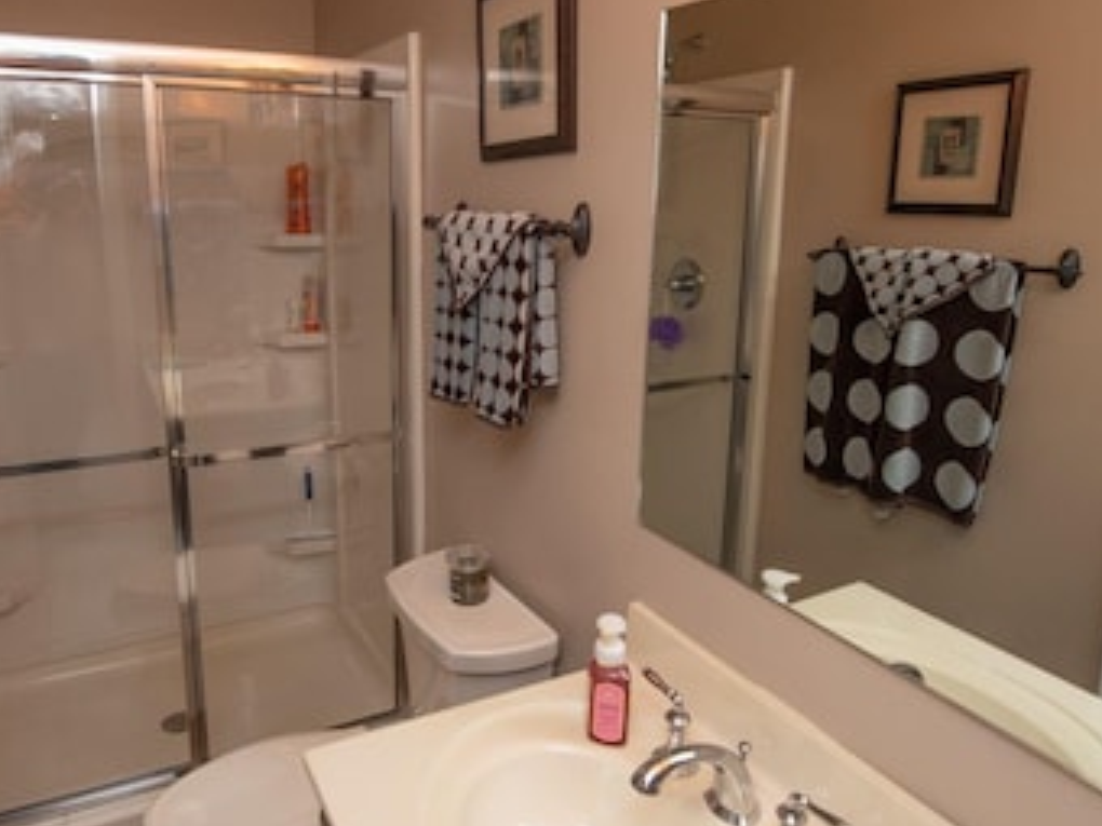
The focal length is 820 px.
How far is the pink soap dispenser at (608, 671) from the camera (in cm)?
109.5
